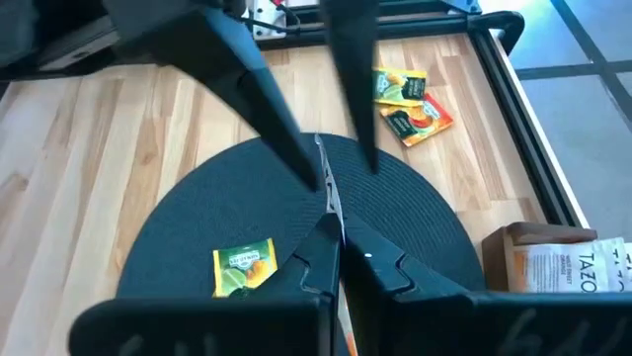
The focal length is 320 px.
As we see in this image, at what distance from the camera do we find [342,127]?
42.5cm

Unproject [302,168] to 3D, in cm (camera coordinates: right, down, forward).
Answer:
(-0.4, -0.3, 12.3)

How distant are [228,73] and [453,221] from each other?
32.3 cm

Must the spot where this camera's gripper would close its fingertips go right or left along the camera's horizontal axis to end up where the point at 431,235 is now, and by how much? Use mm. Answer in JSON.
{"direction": "right", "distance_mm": 117}

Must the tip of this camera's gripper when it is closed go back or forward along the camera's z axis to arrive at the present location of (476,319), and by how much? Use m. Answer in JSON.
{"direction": "back", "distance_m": 0.074}

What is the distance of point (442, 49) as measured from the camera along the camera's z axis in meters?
0.479

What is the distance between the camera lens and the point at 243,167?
1.316 ft

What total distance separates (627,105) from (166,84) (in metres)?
1.800

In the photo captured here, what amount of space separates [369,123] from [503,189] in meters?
0.327

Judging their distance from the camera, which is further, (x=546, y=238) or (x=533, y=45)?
(x=533, y=45)

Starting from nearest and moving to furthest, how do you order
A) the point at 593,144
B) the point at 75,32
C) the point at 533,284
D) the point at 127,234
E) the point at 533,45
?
the point at 75,32 < the point at 533,284 < the point at 127,234 < the point at 593,144 < the point at 533,45

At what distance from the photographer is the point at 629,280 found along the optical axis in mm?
244

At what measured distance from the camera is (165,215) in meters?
0.378

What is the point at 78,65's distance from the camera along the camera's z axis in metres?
0.117

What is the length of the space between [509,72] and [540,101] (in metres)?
1.220

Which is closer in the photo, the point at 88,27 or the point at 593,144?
the point at 88,27

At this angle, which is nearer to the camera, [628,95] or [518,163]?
[518,163]

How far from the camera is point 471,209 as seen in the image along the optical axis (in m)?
0.362

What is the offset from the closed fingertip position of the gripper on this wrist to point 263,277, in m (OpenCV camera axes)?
(-0.064, 0.087, 0.226)

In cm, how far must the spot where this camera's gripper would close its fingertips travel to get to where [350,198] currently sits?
26.8

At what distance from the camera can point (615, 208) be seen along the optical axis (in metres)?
1.165

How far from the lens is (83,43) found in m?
0.105

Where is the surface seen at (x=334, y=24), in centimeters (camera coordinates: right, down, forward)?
(0.6, -4.6, 9.8)

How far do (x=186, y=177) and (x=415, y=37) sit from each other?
15.56 inches

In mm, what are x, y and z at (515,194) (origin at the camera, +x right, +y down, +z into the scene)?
(233, 20, 367)

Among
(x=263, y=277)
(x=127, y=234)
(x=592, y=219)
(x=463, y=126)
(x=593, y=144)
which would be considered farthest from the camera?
(x=593, y=144)

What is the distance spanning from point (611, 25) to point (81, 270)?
228.7cm
